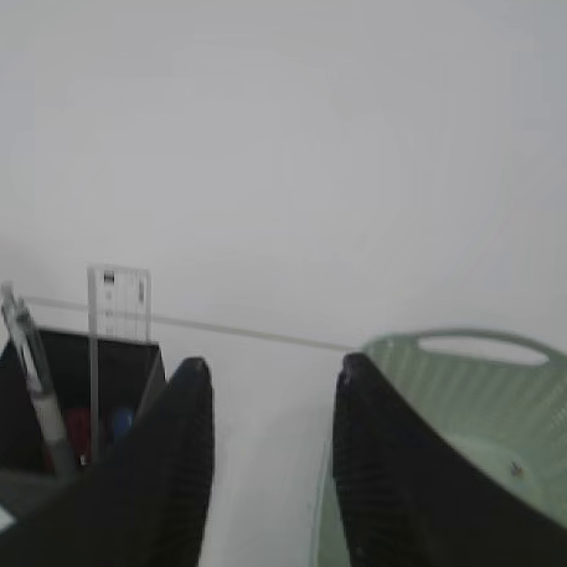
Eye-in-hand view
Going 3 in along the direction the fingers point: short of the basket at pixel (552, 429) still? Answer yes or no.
yes
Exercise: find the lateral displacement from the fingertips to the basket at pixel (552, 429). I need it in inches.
For the basket at pixel (552, 429): 6.4 in right.
